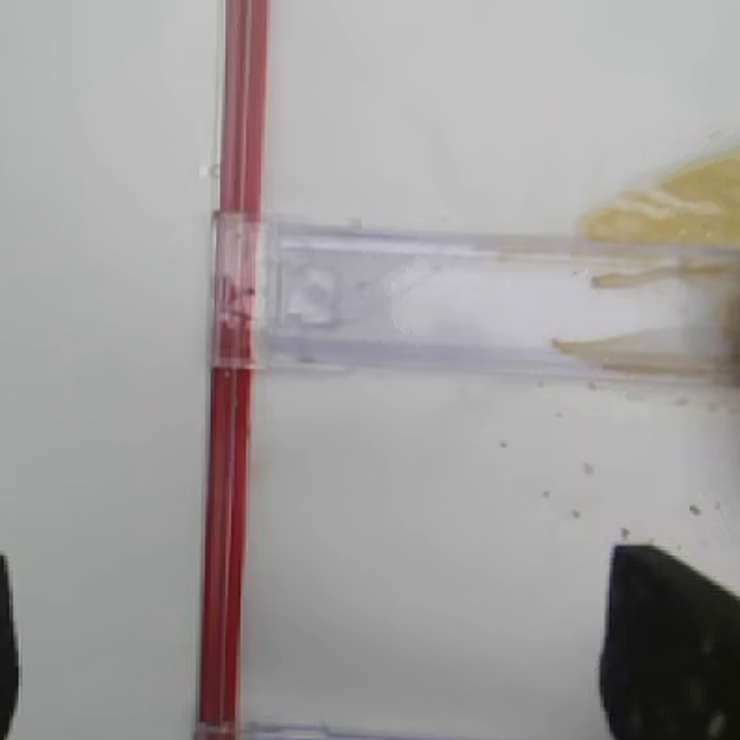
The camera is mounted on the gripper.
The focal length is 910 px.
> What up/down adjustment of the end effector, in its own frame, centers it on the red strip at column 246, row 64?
up 6.6 cm
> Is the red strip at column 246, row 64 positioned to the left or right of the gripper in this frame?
left
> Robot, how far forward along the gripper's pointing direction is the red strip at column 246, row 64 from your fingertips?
approx. 13.8 cm
